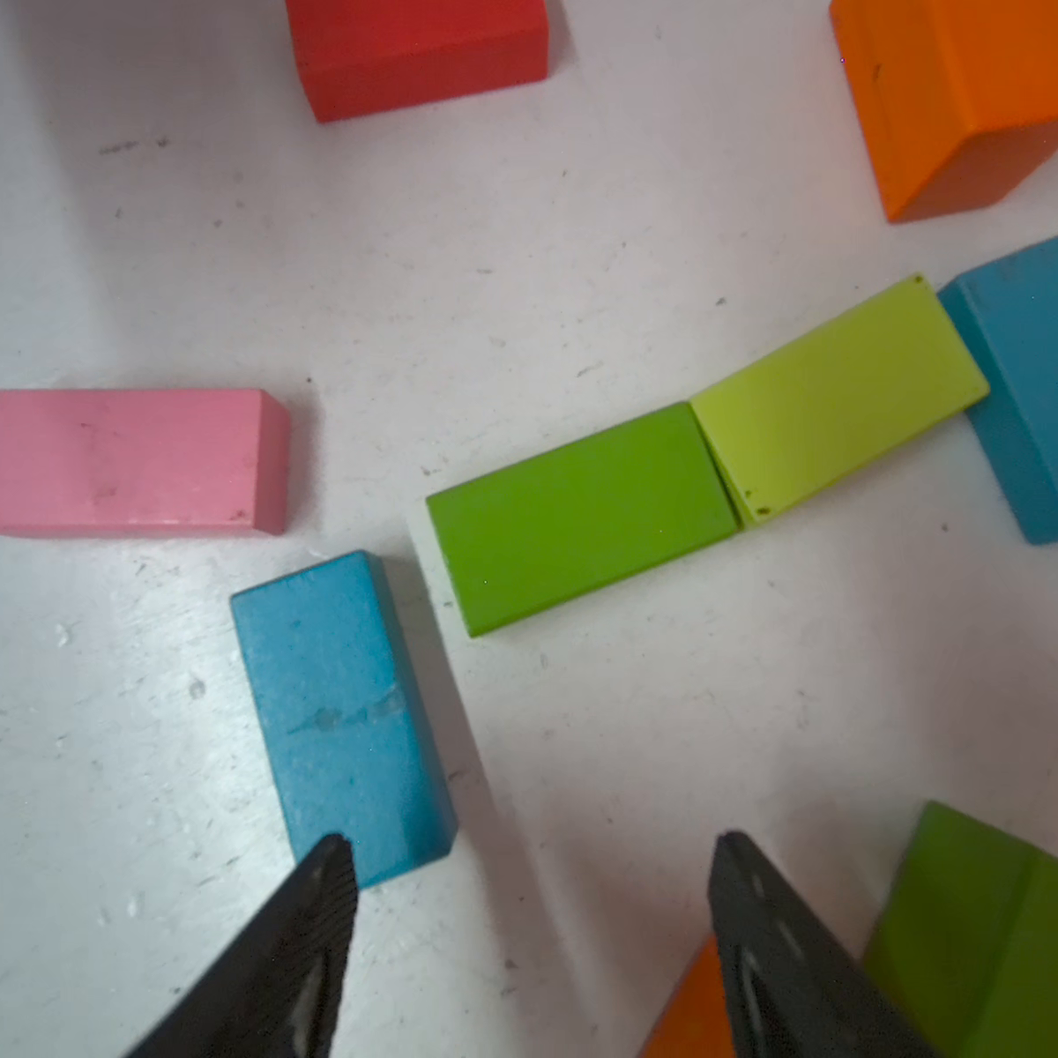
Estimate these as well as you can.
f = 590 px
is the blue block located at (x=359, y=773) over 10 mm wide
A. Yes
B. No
A. Yes
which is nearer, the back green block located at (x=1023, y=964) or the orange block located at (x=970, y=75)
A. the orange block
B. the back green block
B. the back green block
